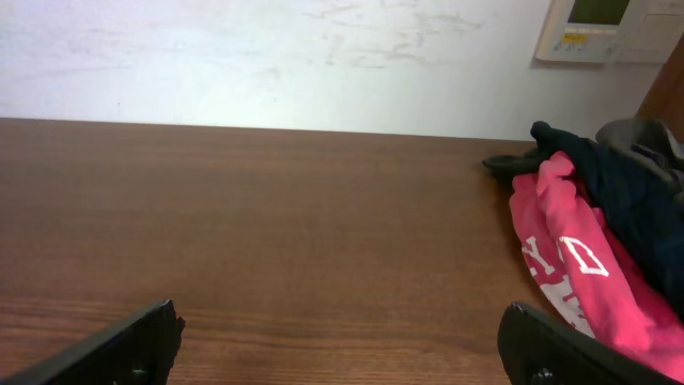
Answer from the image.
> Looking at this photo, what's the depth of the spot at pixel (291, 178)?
Maybe 46.5 centimeters.
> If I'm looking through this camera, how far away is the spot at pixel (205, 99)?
The depth is 57.9 centimeters.
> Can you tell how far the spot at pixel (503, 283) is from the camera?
32.2 centimeters from the camera.
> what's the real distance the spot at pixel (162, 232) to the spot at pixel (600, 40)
That's roughly 67.4 centimeters.
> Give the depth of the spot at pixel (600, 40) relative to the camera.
It's about 53.3 centimeters away.
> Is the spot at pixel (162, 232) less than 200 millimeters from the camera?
No.
